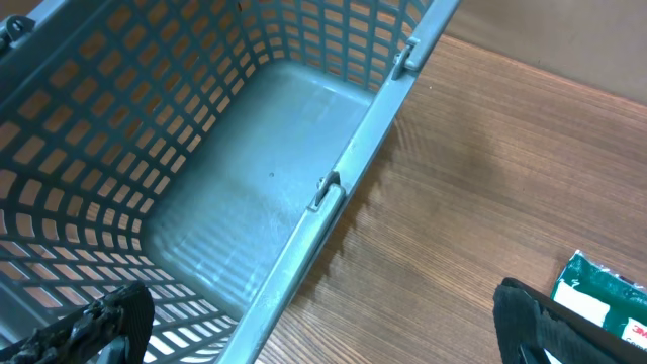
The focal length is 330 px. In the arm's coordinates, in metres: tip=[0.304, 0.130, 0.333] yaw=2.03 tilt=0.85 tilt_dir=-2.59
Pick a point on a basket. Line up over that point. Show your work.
Basket: pixel (198, 111)
Where the gripper would land: (351, 312)
Gap right in the image ≈ -0.200 m
Gap up in the image ≈ 0.253 m
Image right, in the arm's axes = (cos(yaw), sin(yaw)) = (cos(2.03), sin(2.03)) = (-0.443, 0.896)
Image up, in the arm's axes = (-sin(yaw), cos(yaw)) = (-0.896, -0.443)
Move = gap right × image right + gap up × image up = -0.200 × (-0.443, 0.896) + 0.253 × (-0.896, -0.443) = (-0.138, -0.291) m
Target = tip + move = (0.304, 0.130) + (-0.138, -0.291) = (0.166, -0.161) m
Distance to move = √((-0.138)² + (-0.291)²) = 0.322 m
Lined up to begin with (within 0.02 m)? 0.322 ≥ 0.02, so no
